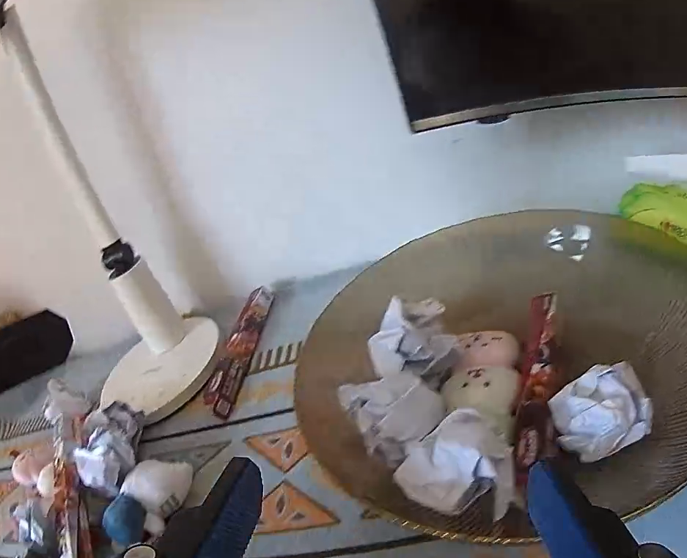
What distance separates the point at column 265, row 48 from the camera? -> 0.381 meters
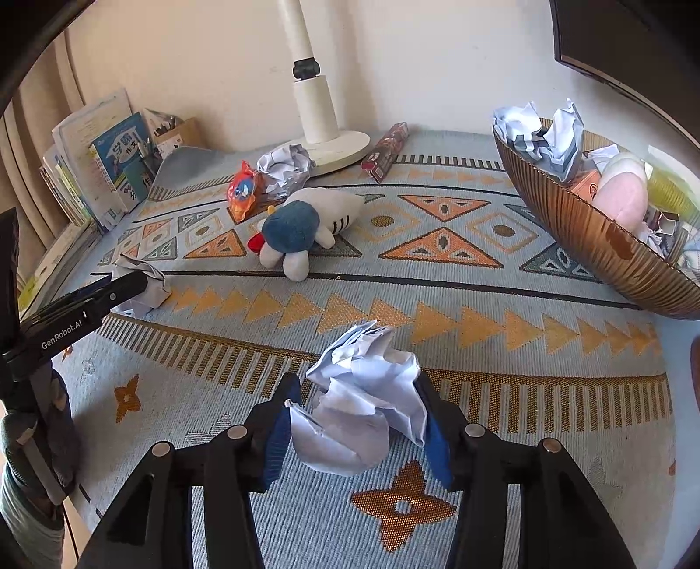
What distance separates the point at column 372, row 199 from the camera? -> 0.231 meters
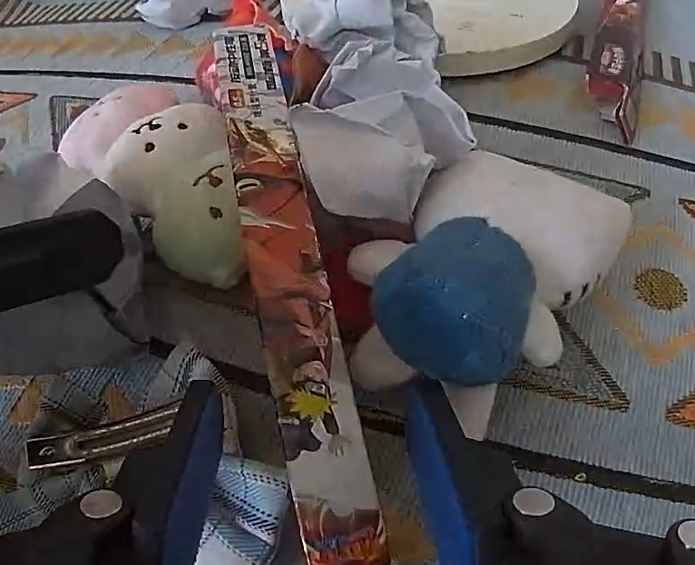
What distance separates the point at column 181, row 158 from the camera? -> 0.167 meters
